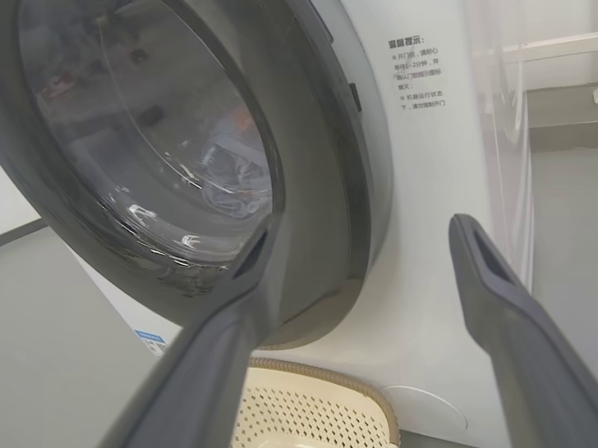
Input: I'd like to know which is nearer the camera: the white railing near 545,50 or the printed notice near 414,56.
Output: printed notice
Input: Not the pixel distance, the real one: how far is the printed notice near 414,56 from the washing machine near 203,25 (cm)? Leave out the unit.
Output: 13.3
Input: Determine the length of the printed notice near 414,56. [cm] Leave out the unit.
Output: 4.7
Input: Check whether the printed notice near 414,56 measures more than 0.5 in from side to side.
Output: yes
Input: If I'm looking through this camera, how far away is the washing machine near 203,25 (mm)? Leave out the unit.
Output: 247
